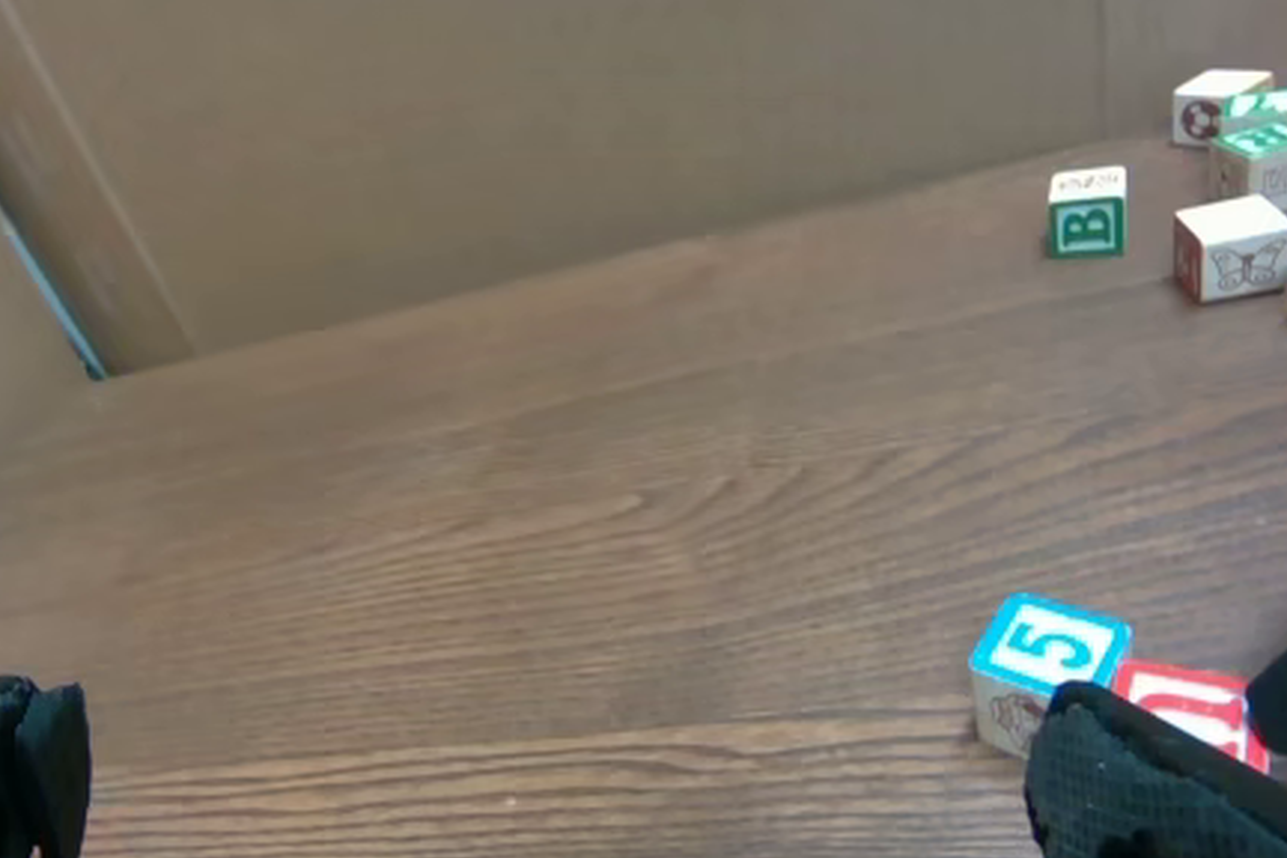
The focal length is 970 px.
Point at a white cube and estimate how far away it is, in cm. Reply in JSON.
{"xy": [1047, 644], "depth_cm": 24.5}
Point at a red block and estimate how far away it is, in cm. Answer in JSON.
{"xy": [1193, 698], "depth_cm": 22.0}
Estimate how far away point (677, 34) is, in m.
0.567
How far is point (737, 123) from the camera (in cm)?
58.7
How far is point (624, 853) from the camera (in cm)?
27.0
